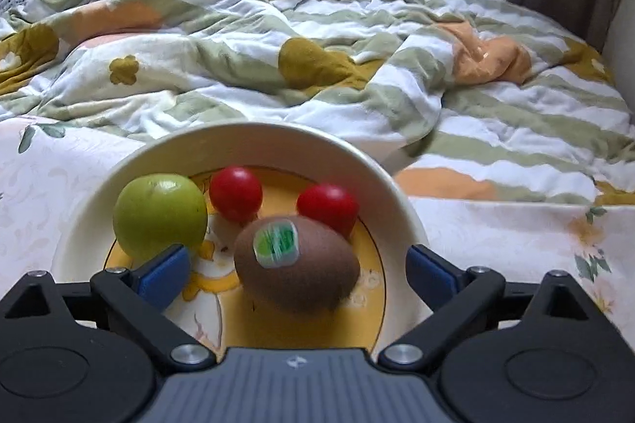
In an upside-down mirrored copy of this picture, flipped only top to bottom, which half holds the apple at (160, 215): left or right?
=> left
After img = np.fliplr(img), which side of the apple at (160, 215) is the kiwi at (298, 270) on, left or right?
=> left
